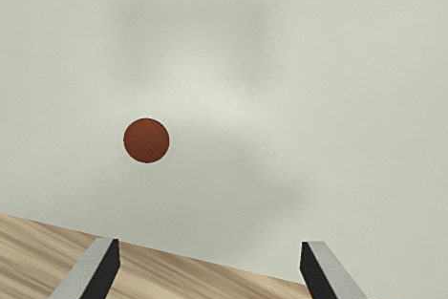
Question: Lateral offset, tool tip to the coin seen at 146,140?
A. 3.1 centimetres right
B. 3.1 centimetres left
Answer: B

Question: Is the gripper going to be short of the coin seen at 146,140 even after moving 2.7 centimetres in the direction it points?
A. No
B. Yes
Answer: B

